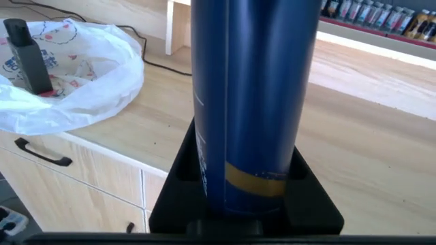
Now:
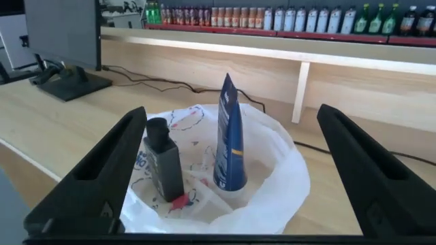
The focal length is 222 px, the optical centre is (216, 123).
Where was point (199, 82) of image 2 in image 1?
[93, 16]
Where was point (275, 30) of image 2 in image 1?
out of view
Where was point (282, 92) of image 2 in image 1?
[163, 31]
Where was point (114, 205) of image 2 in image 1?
on the gripper
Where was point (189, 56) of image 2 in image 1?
out of view
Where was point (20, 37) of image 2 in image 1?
out of view
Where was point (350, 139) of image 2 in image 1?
on the gripper
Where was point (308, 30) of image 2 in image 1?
out of view
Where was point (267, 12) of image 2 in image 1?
out of view
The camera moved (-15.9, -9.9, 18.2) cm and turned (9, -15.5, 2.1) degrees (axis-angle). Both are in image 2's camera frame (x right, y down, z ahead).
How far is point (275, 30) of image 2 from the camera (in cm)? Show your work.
Same point in image 1: out of view, so can't triangulate
Depth ≈ 194.9 cm
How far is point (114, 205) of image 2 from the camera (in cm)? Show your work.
Same point in image 1: it moves with the camera, so can't triangulate
Depth ≈ 8.2 cm
